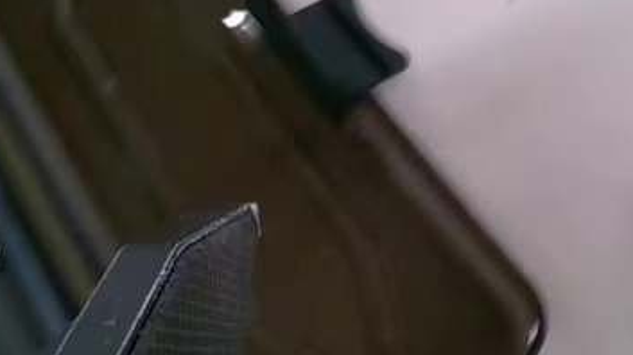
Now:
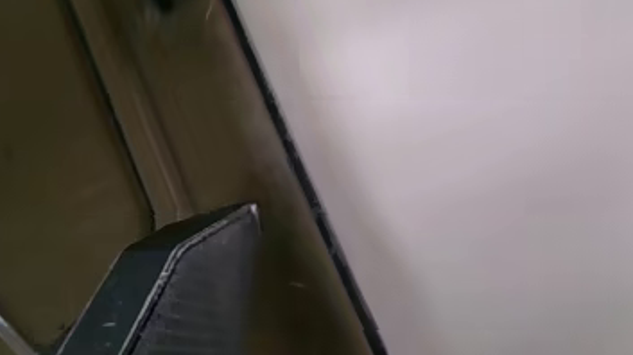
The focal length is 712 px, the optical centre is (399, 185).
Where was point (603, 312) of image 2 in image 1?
[621, 247]
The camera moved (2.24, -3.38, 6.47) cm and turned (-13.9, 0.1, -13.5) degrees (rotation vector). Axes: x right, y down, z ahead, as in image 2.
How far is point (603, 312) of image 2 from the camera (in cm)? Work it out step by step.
Same point in image 1: (621, 247)
Lens distortion: small
Without the rotation = (621, 247) rotated by (13.9, -0.1, 13.5) degrees = (619, 125)
Disparity in y = 125 − 312 = -187 px
Pixels from centre = 125 − 185 = -60 px
Depth = (focal length × move down − pixels from centre × move ahead) ÷ disparity = (712 × (-3.38) − (-60) × 6.47) ÷ (-187) = (-2406.56 − (-388.2)) ÷ (-187) = -2018.36 ÷ (-187) = 10.8 cm
